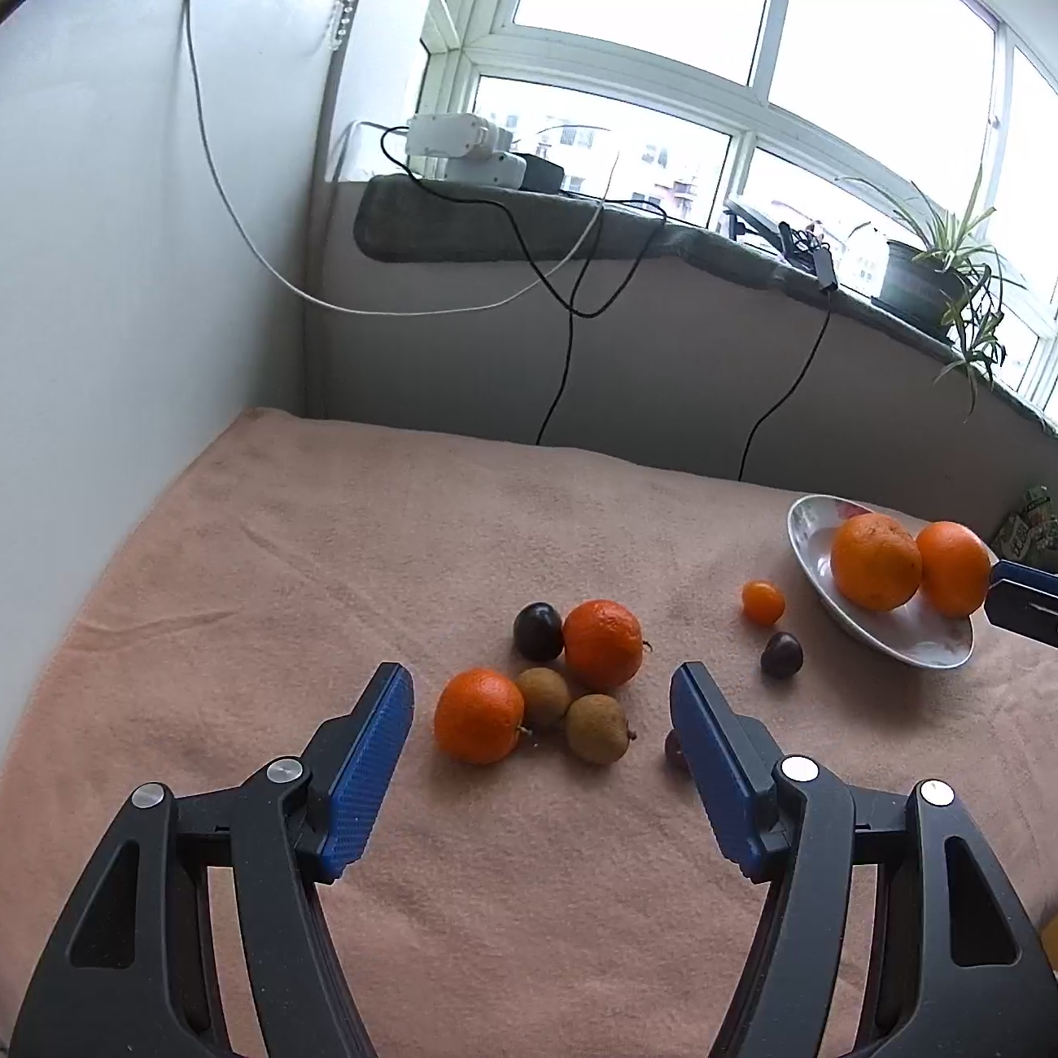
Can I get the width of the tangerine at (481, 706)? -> Maybe 0.032 m.
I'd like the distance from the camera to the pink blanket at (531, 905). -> About 0.142 m.
